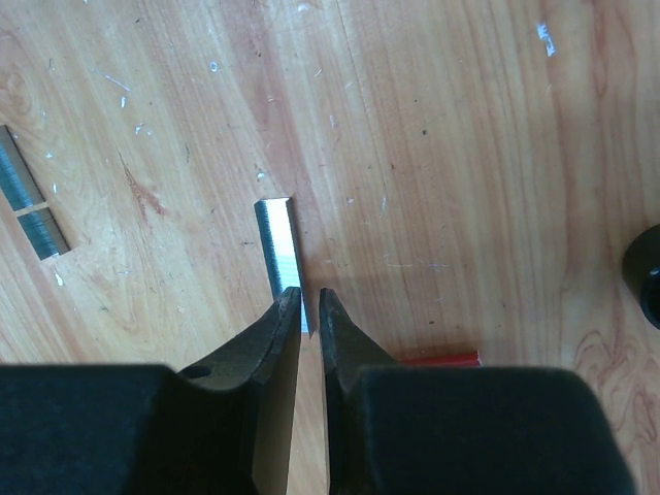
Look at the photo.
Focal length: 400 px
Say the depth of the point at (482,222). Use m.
0.135
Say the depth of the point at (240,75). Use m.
0.135
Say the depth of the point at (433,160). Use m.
0.131
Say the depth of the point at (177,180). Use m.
0.156
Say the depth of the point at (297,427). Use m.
0.190
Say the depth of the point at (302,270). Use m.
0.158
